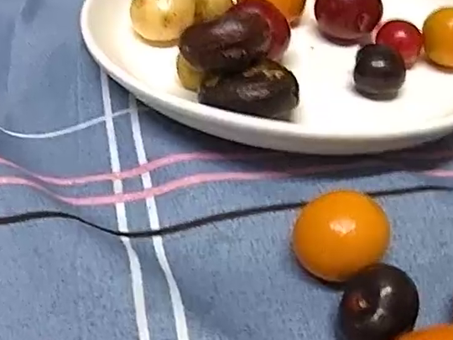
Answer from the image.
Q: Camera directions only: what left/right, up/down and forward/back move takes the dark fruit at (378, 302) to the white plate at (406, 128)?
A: 0.9 inches to the right / 2.6 inches up / 1.4 inches forward
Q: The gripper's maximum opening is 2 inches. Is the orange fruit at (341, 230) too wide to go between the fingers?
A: No
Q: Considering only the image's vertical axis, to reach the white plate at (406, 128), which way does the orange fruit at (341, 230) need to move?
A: Up
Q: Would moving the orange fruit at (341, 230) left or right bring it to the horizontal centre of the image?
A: Left
